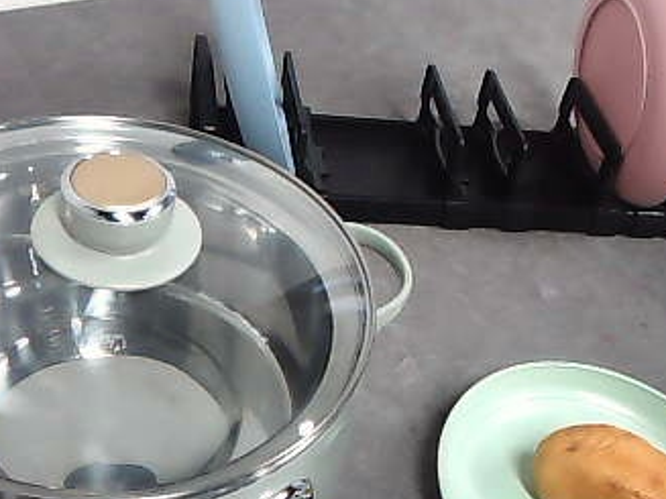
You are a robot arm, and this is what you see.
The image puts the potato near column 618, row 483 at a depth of 49.8 cm.
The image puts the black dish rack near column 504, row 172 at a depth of 73.7 cm.
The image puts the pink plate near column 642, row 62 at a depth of 66.7 cm.
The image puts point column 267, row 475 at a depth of 36.7 cm.
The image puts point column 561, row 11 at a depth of 105.4 cm.
